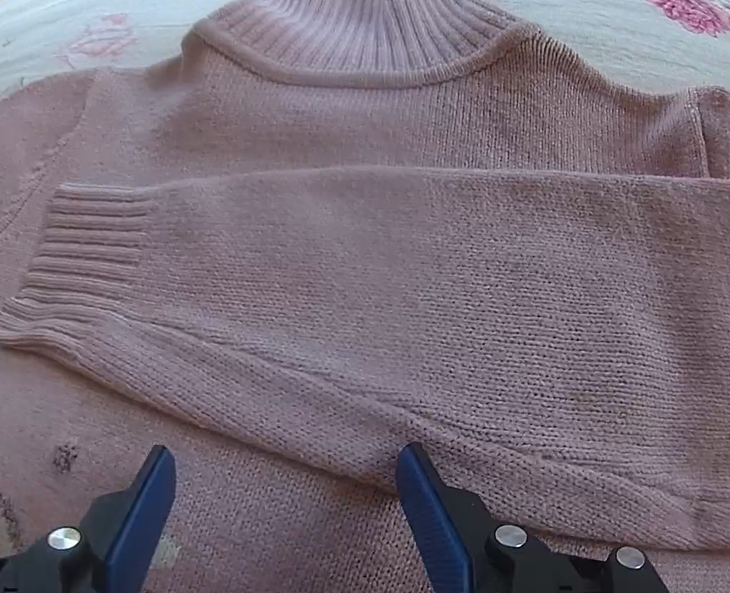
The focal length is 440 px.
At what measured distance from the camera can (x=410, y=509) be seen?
0.103 metres

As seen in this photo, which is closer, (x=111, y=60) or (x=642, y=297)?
(x=642, y=297)

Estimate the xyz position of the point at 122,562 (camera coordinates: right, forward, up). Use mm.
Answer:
(-44, 62, -50)

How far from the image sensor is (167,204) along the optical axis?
175mm

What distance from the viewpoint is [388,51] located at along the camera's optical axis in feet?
0.636

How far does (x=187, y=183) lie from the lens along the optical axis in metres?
0.177

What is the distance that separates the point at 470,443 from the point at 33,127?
0.290m

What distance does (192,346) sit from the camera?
14.5 cm

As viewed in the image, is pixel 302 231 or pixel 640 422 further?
pixel 302 231

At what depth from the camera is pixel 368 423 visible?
0.423 ft

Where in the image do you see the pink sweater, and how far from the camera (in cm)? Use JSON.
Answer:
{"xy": [429, 152], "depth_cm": 17.1}

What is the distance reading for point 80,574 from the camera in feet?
0.176

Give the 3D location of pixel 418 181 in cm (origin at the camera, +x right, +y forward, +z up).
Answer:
(2.1, 16.2, 4.3)

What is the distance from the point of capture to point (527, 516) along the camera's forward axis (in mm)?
110

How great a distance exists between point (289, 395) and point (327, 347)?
0.020 meters

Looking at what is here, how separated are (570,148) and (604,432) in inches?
4.36

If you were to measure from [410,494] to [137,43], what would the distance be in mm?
308

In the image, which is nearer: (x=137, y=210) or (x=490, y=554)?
(x=490, y=554)
